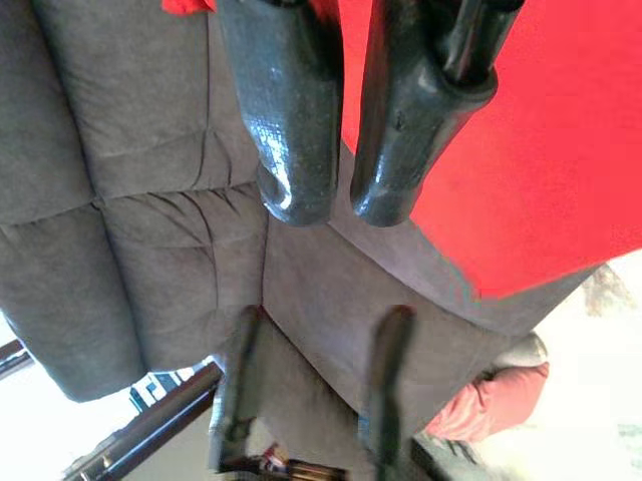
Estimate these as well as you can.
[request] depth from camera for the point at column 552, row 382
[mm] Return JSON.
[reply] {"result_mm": 1084}
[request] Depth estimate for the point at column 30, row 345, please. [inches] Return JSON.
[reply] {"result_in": 32.3}
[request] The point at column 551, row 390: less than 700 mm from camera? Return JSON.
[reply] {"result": false}
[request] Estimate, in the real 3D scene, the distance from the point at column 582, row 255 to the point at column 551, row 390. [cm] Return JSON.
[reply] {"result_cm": 93.4}
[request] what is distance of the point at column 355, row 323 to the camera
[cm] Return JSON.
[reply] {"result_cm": 78.9}
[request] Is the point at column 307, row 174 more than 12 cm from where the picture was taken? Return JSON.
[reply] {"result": false}
